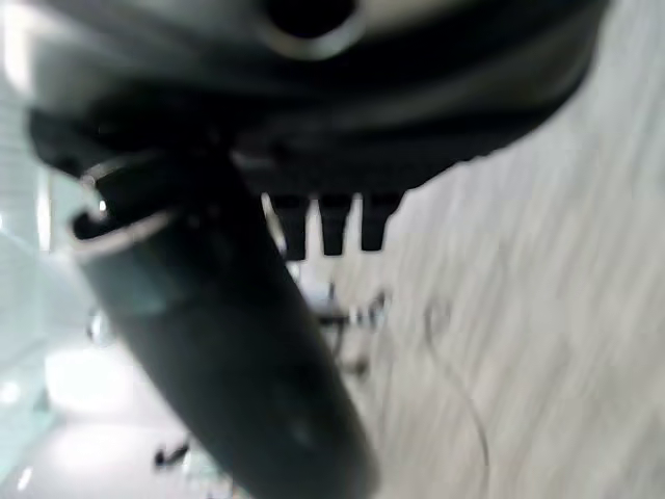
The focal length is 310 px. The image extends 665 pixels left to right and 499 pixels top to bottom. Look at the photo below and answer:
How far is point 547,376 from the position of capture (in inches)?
34.09

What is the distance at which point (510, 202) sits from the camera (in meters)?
1.05

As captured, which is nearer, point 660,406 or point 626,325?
point 660,406

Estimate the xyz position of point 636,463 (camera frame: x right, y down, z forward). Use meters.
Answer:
(0.637, 0.424, 0.641)

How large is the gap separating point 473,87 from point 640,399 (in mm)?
920

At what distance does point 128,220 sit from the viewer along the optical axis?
0.236 ft

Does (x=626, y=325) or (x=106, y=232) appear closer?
(x=106, y=232)

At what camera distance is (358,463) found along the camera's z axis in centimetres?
10.7

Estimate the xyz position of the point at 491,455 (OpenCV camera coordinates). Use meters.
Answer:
(0.534, 0.652, 1.049)

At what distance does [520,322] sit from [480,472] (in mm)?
563

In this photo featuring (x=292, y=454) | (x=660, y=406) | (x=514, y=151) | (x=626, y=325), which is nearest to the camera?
(x=292, y=454)

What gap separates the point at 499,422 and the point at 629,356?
484 mm

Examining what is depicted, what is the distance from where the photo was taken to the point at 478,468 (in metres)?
1.11

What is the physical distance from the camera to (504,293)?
3.413ft

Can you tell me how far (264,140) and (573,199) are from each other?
1018 millimetres

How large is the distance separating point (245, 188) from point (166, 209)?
1.9 cm

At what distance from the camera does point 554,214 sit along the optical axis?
2.904 ft

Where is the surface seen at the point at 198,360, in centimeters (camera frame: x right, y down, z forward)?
(-3.4, 2.6, 8.1)

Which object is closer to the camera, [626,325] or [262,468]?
[262,468]

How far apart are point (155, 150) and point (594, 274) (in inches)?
38.30

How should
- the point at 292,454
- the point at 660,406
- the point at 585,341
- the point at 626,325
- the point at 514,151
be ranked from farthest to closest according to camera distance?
the point at 514,151
the point at 585,341
the point at 626,325
the point at 660,406
the point at 292,454

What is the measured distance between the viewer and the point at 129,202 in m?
0.07

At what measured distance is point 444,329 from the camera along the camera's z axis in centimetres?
136.8
